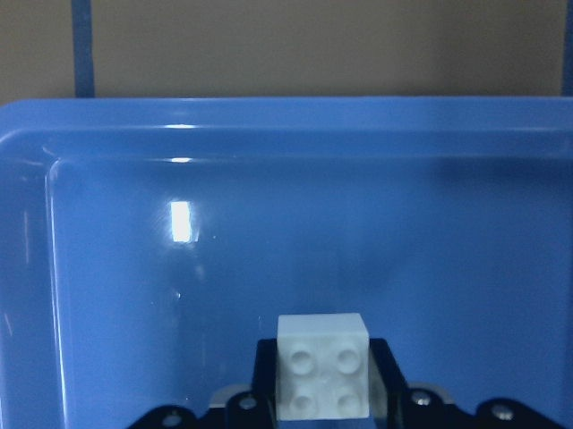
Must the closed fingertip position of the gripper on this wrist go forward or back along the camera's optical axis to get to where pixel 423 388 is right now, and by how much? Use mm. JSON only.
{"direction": "back", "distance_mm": 42}

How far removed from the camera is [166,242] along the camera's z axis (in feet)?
0.692

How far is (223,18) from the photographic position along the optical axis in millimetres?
200

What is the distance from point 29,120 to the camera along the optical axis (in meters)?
0.181

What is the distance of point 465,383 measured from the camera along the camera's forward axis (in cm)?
21.2

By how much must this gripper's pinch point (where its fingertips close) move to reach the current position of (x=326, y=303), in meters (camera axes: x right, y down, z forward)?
(0.007, -0.013, 0.051)

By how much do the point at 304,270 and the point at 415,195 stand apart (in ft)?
0.218

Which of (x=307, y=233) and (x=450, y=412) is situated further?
(x=307, y=233)

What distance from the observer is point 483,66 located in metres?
0.199

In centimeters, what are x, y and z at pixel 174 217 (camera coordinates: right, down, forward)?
(-5.8, 0.1, 21.0)

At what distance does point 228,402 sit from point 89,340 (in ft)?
0.443

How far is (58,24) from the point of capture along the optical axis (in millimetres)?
203

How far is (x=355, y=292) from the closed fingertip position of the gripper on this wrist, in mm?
58

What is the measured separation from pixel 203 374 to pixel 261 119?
13.4cm

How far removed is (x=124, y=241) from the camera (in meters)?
0.212

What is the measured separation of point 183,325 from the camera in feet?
0.705

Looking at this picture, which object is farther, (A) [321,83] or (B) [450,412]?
(A) [321,83]

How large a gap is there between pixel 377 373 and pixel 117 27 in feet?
0.636

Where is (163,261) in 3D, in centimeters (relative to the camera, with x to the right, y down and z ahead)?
(-6.4, 2.3, 21.2)

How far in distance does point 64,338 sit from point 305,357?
14.5cm

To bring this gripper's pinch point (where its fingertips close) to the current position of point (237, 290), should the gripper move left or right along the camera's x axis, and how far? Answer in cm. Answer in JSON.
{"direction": "left", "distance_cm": 3.9}

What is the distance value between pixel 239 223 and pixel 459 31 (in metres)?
0.141

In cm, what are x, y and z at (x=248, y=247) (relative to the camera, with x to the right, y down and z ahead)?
(-2.0, 1.6, 21.0)

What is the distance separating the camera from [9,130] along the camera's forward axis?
180 millimetres
